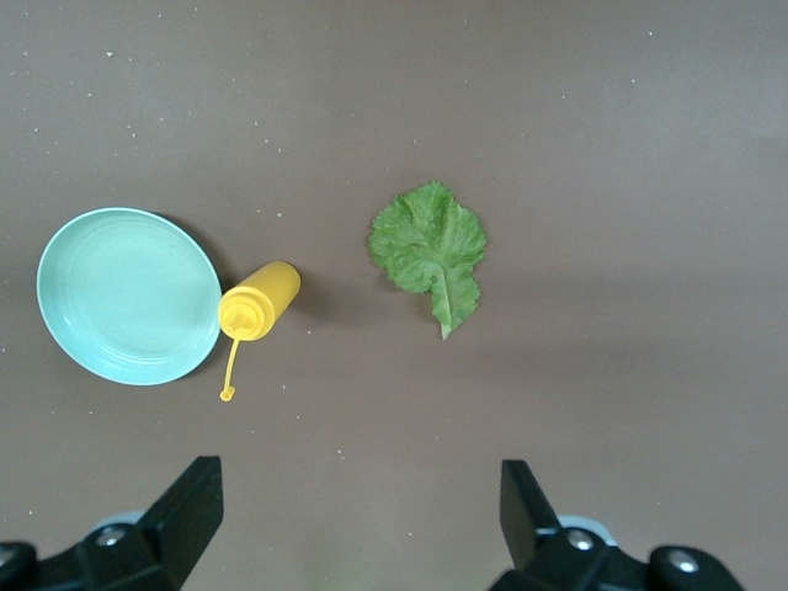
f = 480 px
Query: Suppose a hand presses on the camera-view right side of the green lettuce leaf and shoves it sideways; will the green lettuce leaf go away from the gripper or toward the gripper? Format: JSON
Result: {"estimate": "toward the gripper"}
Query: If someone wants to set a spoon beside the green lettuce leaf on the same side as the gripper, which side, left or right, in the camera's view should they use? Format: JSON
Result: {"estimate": "left"}
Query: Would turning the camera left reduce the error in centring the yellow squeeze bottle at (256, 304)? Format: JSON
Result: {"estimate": "yes"}
